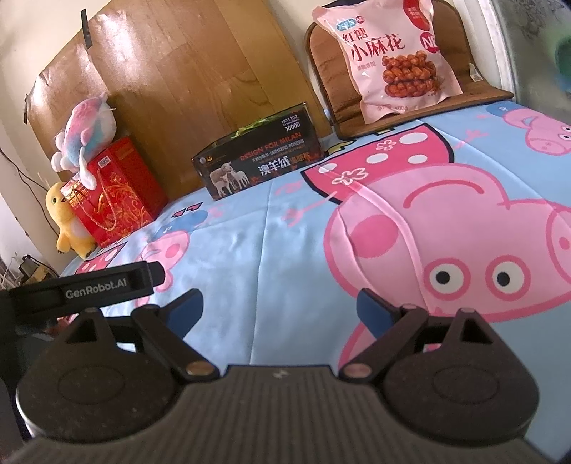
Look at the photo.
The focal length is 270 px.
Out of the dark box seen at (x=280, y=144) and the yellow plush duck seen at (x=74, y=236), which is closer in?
dark box
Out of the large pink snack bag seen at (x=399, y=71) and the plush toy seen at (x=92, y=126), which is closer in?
large pink snack bag
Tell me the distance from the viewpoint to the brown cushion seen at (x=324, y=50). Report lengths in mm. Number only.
422
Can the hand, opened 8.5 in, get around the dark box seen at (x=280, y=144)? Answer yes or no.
Yes
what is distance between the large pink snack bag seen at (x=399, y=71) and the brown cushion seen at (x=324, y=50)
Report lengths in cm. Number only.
15.6
